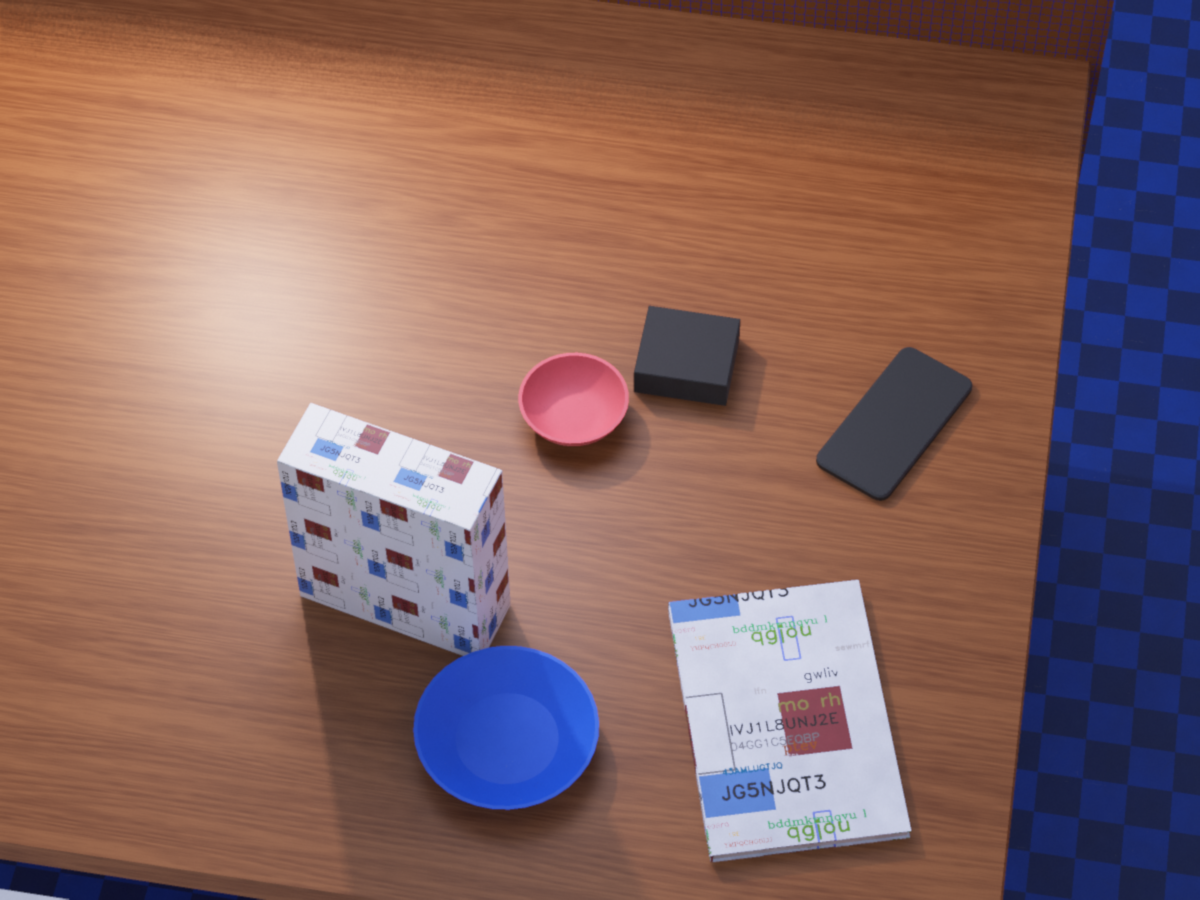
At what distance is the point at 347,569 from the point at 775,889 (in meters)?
0.423

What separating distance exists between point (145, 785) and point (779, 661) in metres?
0.513

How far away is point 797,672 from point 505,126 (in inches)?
24.73

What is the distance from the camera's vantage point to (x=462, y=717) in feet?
7.928

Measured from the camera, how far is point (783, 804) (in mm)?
2362

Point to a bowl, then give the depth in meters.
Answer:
[573,398], 2.588 meters

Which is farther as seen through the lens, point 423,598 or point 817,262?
point 817,262

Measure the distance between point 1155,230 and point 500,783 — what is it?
1478 mm

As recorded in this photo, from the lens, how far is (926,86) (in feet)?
9.131

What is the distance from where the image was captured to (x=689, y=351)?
2.582 meters

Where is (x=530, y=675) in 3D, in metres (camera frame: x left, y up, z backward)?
(0.056, -0.181, -2.428)

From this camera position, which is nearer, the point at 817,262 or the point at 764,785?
the point at 764,785

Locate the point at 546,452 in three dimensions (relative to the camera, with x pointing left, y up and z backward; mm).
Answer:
(45, -2, -2562)

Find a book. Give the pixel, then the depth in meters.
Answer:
(787, 721), 2.403 meters

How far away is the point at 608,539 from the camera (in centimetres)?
251.3

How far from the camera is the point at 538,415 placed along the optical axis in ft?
8.444

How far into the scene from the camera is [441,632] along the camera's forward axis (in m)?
2.434

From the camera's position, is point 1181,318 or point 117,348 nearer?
point 117,348

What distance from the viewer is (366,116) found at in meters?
2.769
